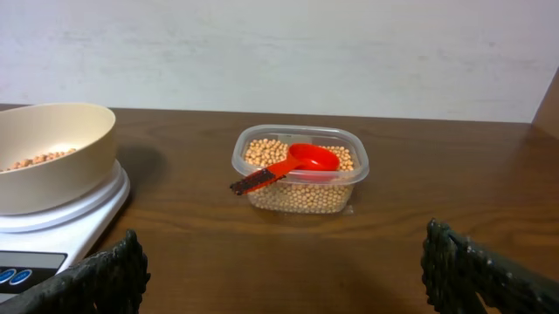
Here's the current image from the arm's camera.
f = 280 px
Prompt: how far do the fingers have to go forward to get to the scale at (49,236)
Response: 14.6 centimeters.

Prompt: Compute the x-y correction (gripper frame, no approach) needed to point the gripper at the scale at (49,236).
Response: Left 22.7 centimeters; down 11.8 centimeters.

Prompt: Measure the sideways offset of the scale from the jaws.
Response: Left 22.7 centimeters.

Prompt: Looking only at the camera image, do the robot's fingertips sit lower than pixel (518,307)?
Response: No.

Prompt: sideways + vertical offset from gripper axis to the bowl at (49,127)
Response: Left 29.7 centimeters; down 4.7 centimeters.

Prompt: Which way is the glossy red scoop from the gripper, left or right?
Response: Right.

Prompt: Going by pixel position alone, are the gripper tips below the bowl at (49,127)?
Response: Yes.

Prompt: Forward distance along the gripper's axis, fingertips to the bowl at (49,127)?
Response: 27.2 centimeters.

